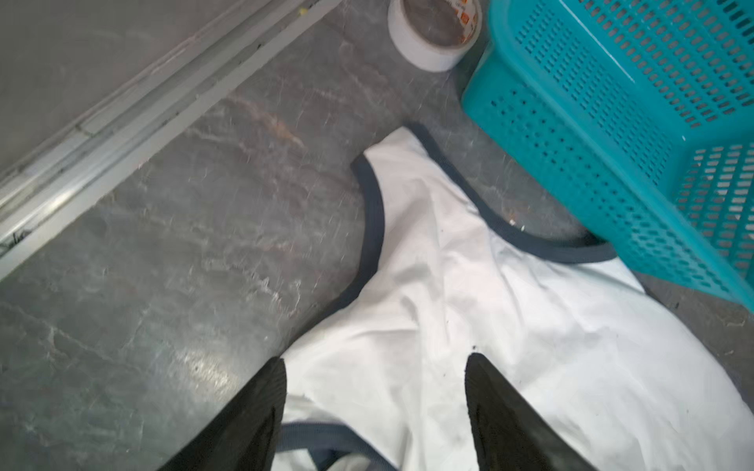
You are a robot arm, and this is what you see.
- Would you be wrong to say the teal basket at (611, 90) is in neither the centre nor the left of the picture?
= no
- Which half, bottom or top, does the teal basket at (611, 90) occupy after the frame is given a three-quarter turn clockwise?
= top
